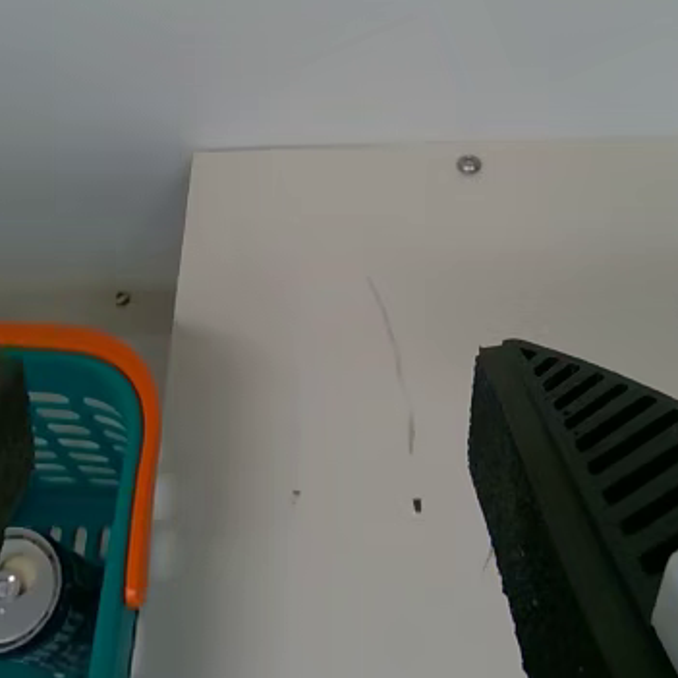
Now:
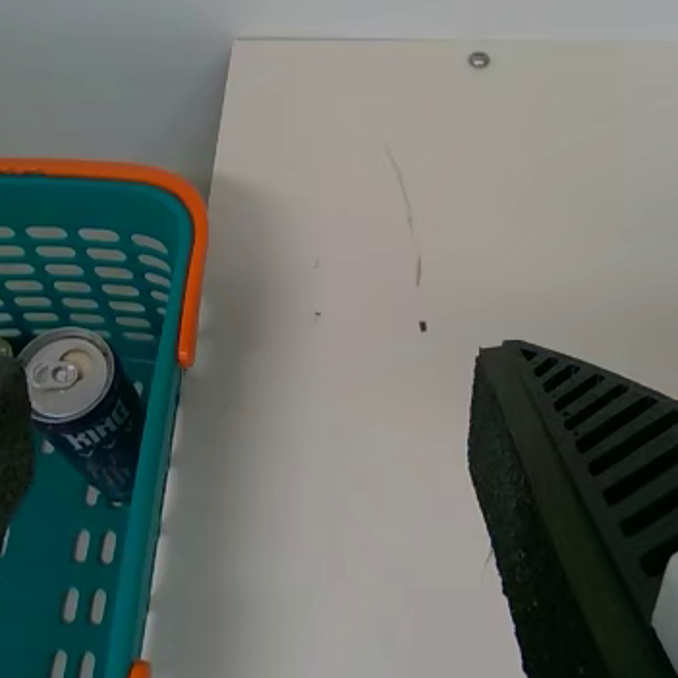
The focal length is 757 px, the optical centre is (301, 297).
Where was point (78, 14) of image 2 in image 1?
[18, 132]
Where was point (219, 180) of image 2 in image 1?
[180, 326]
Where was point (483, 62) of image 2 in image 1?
[474, 168]
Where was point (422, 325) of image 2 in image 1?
[415, 503]
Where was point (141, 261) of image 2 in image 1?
[97, 420]
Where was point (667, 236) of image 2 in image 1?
out of view
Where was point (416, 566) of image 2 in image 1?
out of view
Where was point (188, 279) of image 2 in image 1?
[135, 492]
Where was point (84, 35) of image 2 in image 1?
[27, 152]
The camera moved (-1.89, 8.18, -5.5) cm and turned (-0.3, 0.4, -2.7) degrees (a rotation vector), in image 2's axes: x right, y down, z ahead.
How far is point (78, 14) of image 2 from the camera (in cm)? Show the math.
In image 1: (18, 132)
Lens distortion: small
With the camera's turn undone = (18, 132) rotated by (0.3, -0.4, 2.7) degrees = (20, 114)
Parallax in y = 114 − 14 = 100 px
Pixels from centre = 114 − 297 = -183 px
Depth = (focal length × move down − pixels from centre × move ahead) ÷ parallax = (757 × 8.18 − (-183) × (-5.5)) ÷ 100 = (6192.26 − 1006.5) ÷ 100 = 5185.76 ÷ 100 = 51.9 cm
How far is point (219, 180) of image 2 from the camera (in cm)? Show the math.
In image 1: (180, 326)
Lens distortion: small
With the camera's turn undone = (180, 326) rotated by (0.3, -0.4, 2.7) degrees = (173, 316)
Parallax in y = 316 − 180 = 136 px
Pixels from centre = 316 − 297 = 19 px
Depth = (focal length × move down − pixels from centre × move ahead) ÷ parallax = (757 × 8.18 − 19 × (-5.5)) ÷ 136 = (6192.26 − (-104.5)) ÷ 136 = 6296.76 ÷ 136 = 46.3 cm
